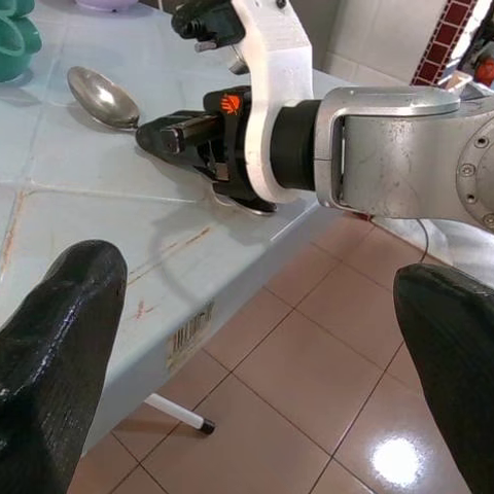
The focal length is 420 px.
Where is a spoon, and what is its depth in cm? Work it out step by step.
Location: (102, 95)
Opposite edges: (91, 115), (113, 83)
Size in the image = √((113 - 91)² + (115 - 83)²) = 39 px
Real size ≈ 3.0 cm
Distance from the camera = focal length · real size / size in the image = 420 · 3.0 / 39 = 32.3 cm
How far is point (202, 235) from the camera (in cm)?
23.2
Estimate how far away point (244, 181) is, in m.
0.236
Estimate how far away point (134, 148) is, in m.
0.290
